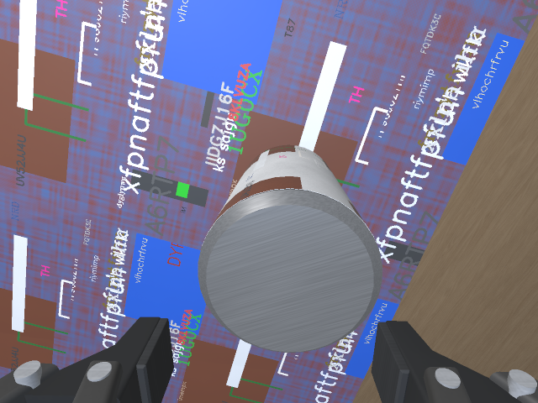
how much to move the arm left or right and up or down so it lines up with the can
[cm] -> 0.6cm to the right / 1.5cm up
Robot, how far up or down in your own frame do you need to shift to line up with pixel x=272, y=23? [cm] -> 10.9cm up
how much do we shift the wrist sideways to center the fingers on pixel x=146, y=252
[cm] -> 9.9cm to the left
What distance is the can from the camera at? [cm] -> 10.7cm
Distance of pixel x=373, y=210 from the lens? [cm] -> 22.7cm
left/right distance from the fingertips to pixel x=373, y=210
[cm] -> 7.2cm to the right
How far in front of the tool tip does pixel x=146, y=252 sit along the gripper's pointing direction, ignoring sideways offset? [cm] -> 14.9cm
